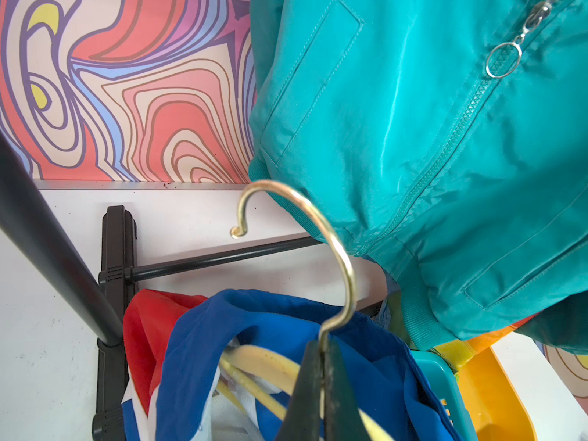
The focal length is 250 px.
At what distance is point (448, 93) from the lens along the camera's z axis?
18.0 centimetres

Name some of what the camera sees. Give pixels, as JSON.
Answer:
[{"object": "brass hanger hook", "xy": [274, 185]}]

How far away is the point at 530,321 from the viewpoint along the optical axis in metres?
0.229

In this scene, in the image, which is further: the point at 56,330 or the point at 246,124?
the point at 246,124

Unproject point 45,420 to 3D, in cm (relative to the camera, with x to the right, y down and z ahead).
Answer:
(-25.8, 19.6, 28.9)

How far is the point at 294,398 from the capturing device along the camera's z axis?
2.66 inches

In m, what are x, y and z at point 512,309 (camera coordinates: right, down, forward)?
(0.174, 0.067, 0.180)

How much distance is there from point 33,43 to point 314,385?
0.498 metres

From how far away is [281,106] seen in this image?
177mm

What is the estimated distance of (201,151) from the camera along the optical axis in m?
0.514

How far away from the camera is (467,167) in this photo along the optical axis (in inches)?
8.05

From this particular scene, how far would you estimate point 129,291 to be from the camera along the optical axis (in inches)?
14.27

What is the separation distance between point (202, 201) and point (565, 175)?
0.521 metres

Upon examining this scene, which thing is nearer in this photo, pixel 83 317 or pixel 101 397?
pixel 83 317

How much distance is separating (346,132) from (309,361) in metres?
0.157

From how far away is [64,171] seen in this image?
47.0 cm

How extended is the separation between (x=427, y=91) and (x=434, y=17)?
0.044 meters
